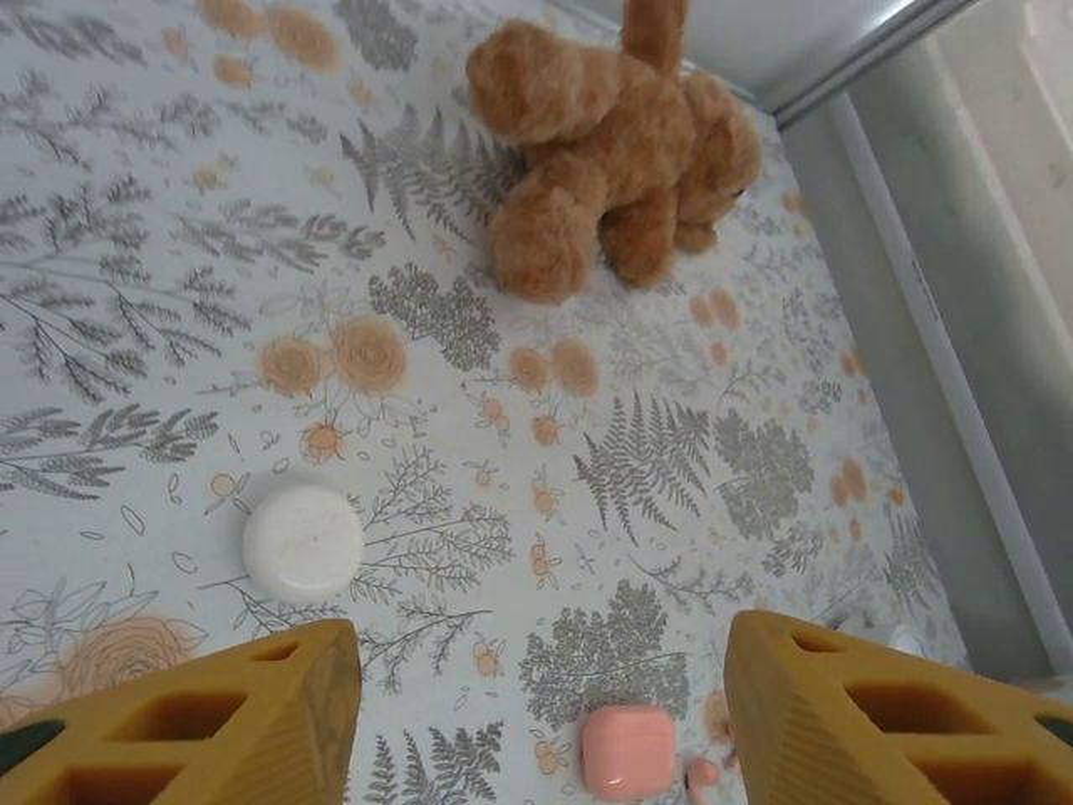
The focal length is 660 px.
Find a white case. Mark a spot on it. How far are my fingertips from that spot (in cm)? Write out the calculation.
Where the fingertips would meet: at (542, 648), depth ≈ 9.3 cm
White case: at (302, 542), depth ≈ 26.6 cm
Forward = object depth − fingertip depth = 26.6 − 9.3 = 17.3 cm
Right of the fingertips ≈ -9.4 cm
Down from the fingertips ≈ 2.2 cm
Distance = √(forward² + right² + down²) = √(17.3² + (-9.4)² + 2.2²) = 19.8 cm
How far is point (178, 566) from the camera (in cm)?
25.3
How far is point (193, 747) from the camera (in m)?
0.060
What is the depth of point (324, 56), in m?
0.382
